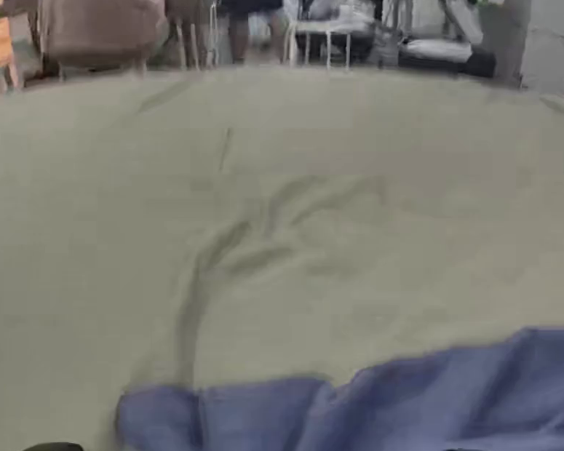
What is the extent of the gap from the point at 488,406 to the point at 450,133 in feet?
1.598

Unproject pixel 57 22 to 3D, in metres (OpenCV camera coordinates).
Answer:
(-0.698, -0.665, 1.101)

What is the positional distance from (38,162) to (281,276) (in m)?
0.384

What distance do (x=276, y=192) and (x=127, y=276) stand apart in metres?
0.170

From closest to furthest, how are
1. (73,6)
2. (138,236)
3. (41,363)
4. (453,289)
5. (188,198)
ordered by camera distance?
(41,363) < (453,289) < (138,236) < (188,198) < (73,6)

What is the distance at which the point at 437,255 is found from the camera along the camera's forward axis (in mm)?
328

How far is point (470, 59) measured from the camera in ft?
8.517

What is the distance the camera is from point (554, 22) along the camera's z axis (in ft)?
8.064

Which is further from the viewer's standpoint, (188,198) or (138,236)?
(188,198)

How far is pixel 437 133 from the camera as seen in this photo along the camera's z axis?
1.905 feet

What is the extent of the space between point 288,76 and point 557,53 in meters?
2.889

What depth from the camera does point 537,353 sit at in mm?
210

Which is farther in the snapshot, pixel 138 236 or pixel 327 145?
pixel 327 145

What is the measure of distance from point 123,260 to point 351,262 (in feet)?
0.583

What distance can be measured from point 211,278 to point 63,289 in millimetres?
113

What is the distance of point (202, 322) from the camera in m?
0.258

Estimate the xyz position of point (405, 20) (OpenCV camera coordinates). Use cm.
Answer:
(113.7, -189.5, 344.7)

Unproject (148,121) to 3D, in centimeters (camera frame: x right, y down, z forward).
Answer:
(-19.8, -16.1, 59.5)

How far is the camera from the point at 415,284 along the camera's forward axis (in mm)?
297

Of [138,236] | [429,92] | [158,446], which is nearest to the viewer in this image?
[158,446]

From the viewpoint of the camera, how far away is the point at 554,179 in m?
0.480

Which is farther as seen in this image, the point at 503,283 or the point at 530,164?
the point at 530,164

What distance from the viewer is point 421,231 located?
35.6cm
